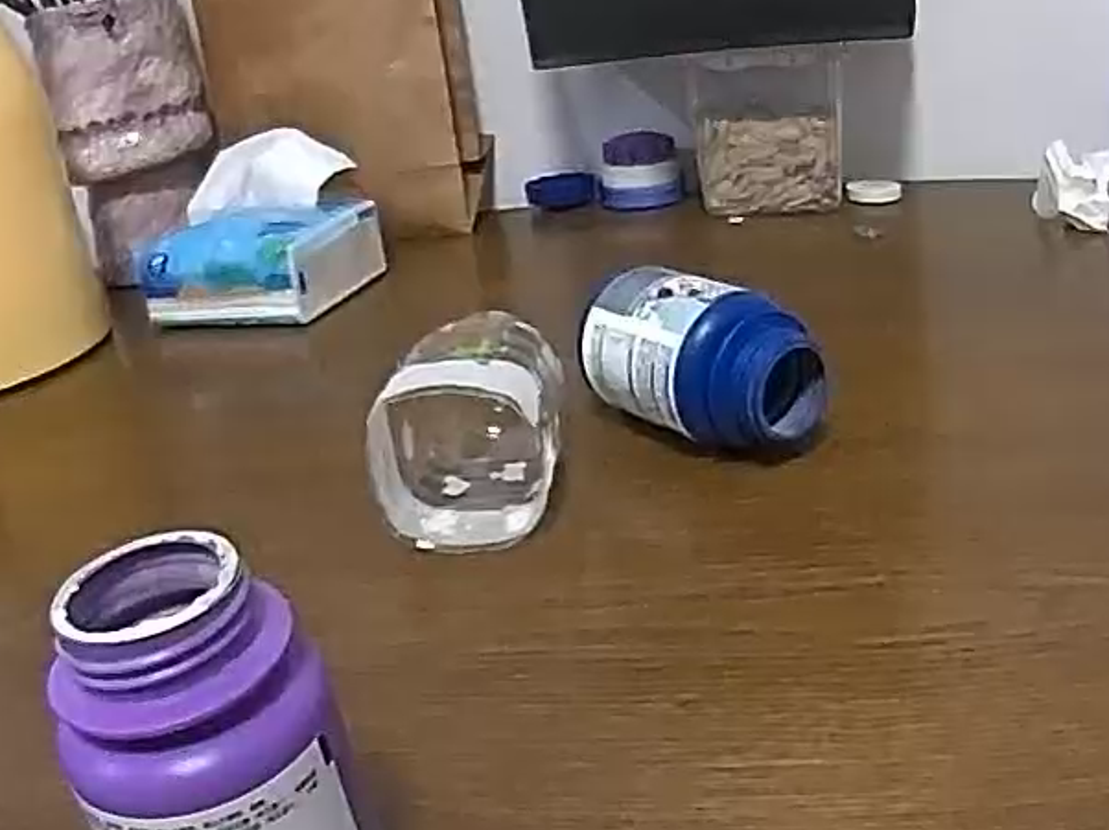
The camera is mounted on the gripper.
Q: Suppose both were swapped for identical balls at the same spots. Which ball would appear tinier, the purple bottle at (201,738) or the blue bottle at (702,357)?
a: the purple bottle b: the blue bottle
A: b: the blue bottle
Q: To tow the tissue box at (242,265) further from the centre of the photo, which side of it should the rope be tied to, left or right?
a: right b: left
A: b: left
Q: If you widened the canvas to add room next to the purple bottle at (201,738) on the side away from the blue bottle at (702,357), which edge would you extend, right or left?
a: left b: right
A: a: left
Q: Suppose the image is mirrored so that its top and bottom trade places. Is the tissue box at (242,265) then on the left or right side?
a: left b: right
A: a: left
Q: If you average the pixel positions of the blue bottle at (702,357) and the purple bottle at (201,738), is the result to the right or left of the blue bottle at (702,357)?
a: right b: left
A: b: left
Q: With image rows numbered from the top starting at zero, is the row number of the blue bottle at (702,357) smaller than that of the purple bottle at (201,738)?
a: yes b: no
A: a: yes
